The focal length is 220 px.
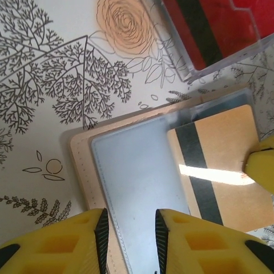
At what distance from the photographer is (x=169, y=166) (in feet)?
0.469

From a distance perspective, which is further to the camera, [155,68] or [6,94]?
[155,68]

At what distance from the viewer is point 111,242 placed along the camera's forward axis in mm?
120

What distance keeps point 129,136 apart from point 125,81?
0.032 metres

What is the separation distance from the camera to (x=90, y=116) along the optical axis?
0.373ft

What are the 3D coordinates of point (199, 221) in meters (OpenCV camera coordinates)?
(0.021, 0.029, 0.076)

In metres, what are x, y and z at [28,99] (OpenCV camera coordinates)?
(-0.048, -0.017, 0.097)

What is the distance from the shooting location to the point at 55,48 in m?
0.104

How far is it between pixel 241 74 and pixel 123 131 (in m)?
0.130

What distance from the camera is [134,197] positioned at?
12.9 cm

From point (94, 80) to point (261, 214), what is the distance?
14.0 centimetres

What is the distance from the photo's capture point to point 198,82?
0.533 ft

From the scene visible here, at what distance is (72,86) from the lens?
0.356 ft

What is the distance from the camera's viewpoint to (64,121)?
106 mm

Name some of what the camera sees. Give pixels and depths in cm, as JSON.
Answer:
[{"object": "tan card", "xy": [223, 148], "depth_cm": 14.4}]

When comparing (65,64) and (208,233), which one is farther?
(65,64)

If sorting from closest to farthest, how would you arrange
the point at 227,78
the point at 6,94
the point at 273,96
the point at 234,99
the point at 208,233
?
1. the point at 208,233
2. the point at 6,94
3. the point at 234,99
4. the point at 227,78
5. the point at 273,96

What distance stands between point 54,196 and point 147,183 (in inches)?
2.18
